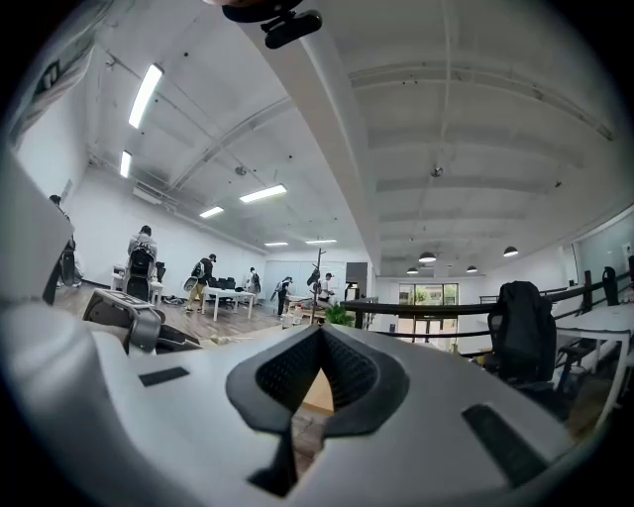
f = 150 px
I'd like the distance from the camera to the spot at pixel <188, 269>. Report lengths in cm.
409.0 centimetres
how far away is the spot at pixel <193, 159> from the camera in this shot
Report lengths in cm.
229.4 centimetres
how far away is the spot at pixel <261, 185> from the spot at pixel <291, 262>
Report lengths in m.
3.471 metres
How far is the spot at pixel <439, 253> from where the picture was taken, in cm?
552.7 centimetres
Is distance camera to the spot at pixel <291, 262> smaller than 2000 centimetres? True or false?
True
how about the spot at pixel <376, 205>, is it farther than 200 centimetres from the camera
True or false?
True
